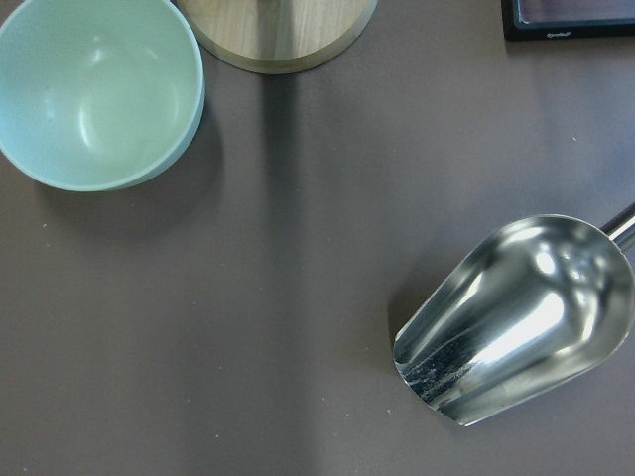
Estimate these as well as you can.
Estimate depth: point 435,279. (in mm) Answer in JSON.

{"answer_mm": 313}

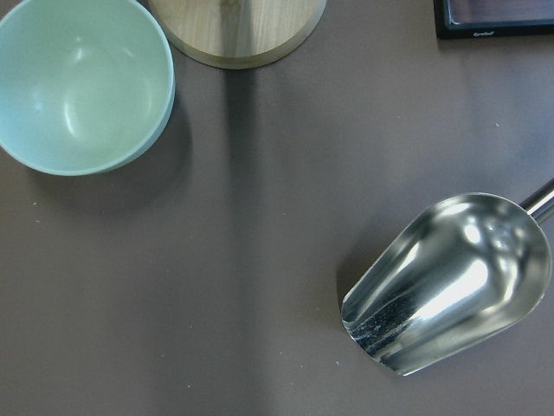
Estimate depth: point 52,290. (in mm) Answer in JSON.

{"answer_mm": 316}

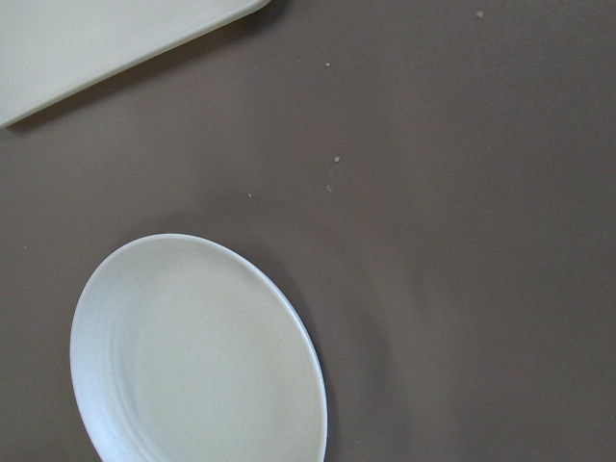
Estimate depth: point 233,158. (in mm) Answer in JSON.

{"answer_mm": 281}

